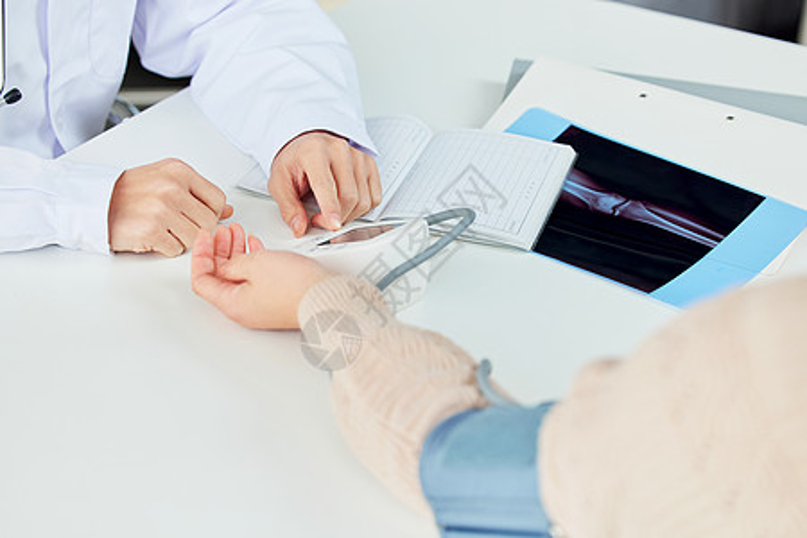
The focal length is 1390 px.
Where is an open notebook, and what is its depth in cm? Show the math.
Location: (467, 178)
Opposite edges: (244, 178), (560, 189)
Apparent size = √((560 - 244)² + (189 - 178)²) = 316 px
True size ≈ 25.0 cm
Distance = focal length · true size / apparent size = 1390 · 25.0 / 316 = 110.0 cm
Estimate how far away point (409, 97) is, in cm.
124.2
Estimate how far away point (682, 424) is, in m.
0.694
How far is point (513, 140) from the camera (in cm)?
112.6
